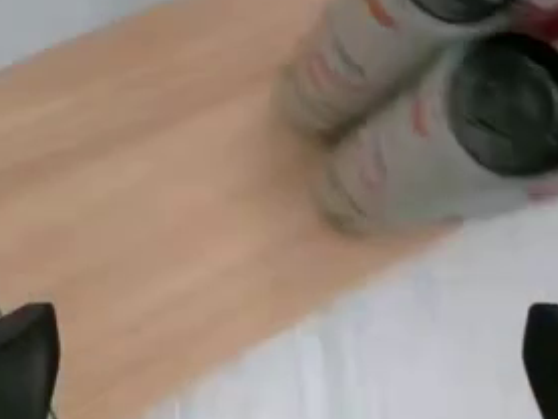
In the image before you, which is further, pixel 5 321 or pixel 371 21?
pixel 371 21

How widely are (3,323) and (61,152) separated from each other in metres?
0.263

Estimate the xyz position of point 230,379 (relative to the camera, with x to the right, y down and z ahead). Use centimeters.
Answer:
(-2.9, 10.1, 38.5)

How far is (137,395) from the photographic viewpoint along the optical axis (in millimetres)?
328

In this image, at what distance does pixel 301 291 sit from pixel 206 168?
3.35 inches

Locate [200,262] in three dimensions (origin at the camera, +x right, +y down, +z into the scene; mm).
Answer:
(-43, 29, 348)

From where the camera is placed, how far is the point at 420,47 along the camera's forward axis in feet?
0.805

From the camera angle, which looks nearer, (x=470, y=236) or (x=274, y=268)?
(x=274, y=268)

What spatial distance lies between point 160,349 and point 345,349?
0.126 meters

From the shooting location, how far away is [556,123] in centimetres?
23.4

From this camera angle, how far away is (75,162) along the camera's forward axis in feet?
1.120

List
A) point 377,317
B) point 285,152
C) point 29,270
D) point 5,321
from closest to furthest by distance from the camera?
1. point 5,321
2. point 29,270
3. point 285,152
4. point 377,317

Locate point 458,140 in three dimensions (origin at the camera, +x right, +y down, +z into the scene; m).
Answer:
(0.061, -0.024, 0.229)

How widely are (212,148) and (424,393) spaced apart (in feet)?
0.666

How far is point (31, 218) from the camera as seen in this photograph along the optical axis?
0.331m

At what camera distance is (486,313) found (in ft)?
1.416

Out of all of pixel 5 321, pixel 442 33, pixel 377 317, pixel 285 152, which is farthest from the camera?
pixel 377 317

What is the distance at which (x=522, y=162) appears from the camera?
0.230 metres

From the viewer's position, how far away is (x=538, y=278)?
1.458ft

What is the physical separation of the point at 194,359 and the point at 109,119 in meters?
0.136

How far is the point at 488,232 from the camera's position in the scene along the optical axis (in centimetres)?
44.2

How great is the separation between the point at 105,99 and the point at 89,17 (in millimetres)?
83

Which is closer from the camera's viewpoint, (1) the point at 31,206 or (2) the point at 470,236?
(1) the point at 31,206
